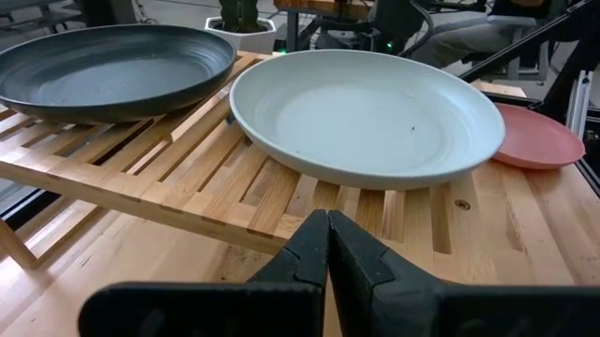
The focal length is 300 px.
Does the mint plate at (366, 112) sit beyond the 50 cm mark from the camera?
No

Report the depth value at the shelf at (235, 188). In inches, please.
Approx. 7.2 in

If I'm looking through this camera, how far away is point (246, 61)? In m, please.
Approx. 0.349 m

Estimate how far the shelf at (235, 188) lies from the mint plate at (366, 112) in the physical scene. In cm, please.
Approx. 13.0 cm

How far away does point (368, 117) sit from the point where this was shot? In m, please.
Approx. 0.247 m

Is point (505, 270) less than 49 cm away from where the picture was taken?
Yes

